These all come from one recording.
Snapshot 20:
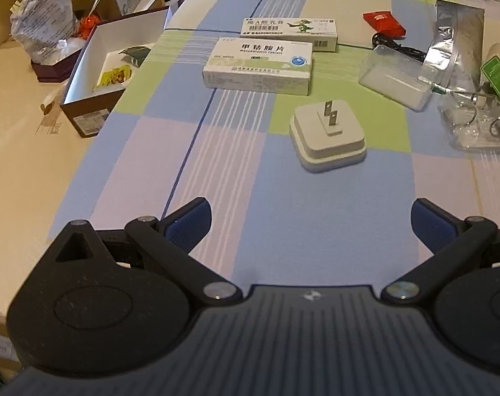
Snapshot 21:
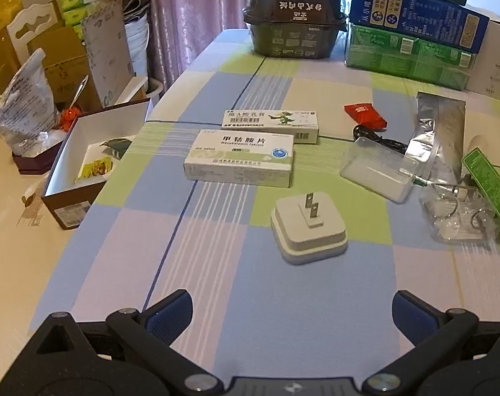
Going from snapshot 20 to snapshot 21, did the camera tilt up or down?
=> up
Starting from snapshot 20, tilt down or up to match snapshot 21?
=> up
